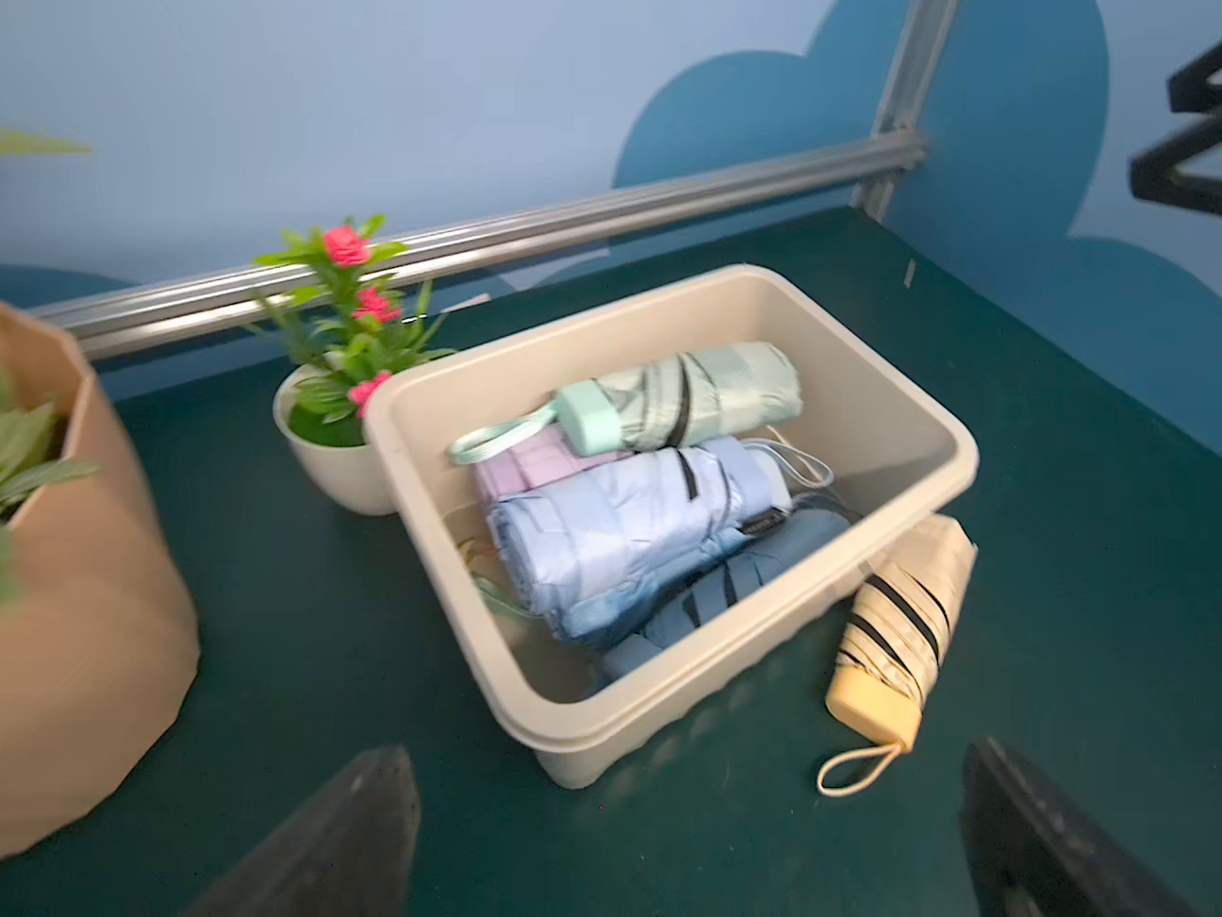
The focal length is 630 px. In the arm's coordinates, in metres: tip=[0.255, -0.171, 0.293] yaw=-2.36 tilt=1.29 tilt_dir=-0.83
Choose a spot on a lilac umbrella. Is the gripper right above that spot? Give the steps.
Lilac umbrella: at (536, 463)
Going straight down, the gripper lands: below the picture
Gap right in the picture ≈ -0.059 m
Gap up in the picture ≈ 0.197 m
Picture right, in the arm's axes = (cos(yaw), sin(yaw)) = (cos(-2.36), sin(-2.36)) = (-0.710, -0.704)
Picture up, in the arm's axes = (-sin(yaw), cos(yaw)) = (0.704, -0.710)
Move = gap right × picture right + gap up × picture up = -0.059 × (-0.710, -0.704) + 0.197 × (0.704, -0.710) = (0.181, -0.098) m
New position = tip + move = (0.255, -0.171) + (0.181, -0.098) = (0.436, -0.269) m
Distance to move = √(0.181² + (-0.098)²) = 0.206 m
Lined up (within 0.02 m)? 0.206 ≥ 0.02, so no
